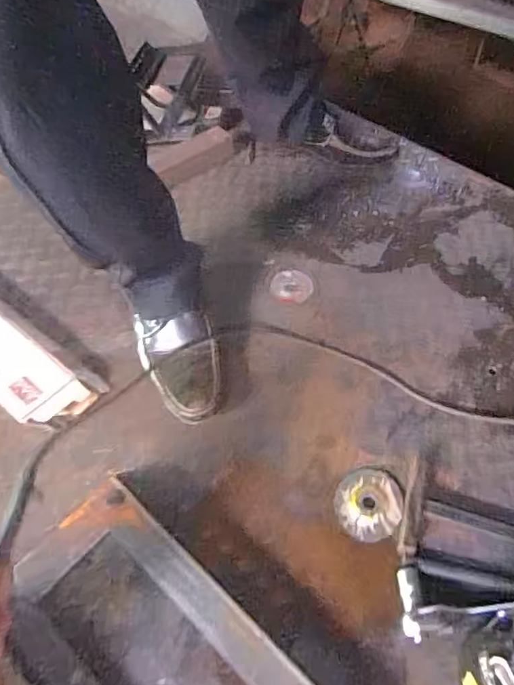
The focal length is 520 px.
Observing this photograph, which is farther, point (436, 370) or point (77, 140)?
point (436, 370)

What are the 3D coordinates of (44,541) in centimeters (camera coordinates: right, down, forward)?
(-22.5, 21.2, 67.4)

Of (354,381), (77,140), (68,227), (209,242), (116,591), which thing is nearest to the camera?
(77,140)

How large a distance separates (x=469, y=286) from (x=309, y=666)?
568mm

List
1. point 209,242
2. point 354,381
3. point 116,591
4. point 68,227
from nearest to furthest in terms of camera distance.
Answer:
point 68,227, point 116,591, point 354,381, point 209,242

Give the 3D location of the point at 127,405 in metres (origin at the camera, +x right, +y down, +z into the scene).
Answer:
(-0.161, 0.075, 0.754)

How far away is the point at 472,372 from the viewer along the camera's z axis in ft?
2.434

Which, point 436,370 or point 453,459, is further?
point 436,370

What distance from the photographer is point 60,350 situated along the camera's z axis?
81.7 cm

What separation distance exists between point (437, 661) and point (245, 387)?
0.388 meters

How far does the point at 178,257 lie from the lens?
0.694 meters

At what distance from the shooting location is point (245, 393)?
2.505 feet

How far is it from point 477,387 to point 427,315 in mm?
140

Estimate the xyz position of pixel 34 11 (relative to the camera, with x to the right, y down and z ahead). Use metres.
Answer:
(-0.166, -0.254, 0.398)

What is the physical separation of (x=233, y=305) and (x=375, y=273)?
0.241m

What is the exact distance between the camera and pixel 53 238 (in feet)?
3.097

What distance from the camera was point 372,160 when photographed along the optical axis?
100.2cm

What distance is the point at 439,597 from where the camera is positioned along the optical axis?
0.595 metres

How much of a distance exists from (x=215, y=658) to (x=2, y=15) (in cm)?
61.4

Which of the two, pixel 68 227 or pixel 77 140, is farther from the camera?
pixel 68 227

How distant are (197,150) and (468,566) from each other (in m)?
0.876

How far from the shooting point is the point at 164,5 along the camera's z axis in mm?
1288

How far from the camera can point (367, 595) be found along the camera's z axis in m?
0.606
